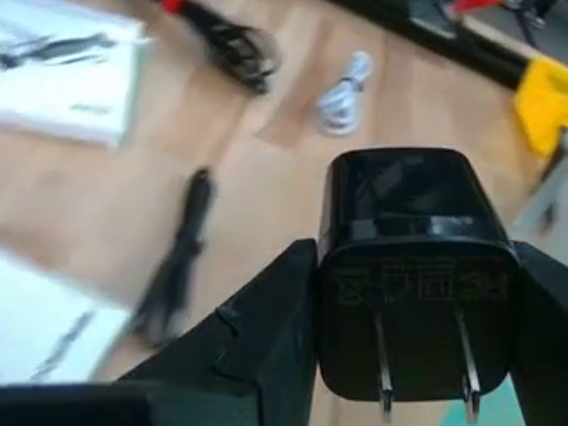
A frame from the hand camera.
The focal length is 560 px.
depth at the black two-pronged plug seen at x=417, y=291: 8.6 cm
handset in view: No
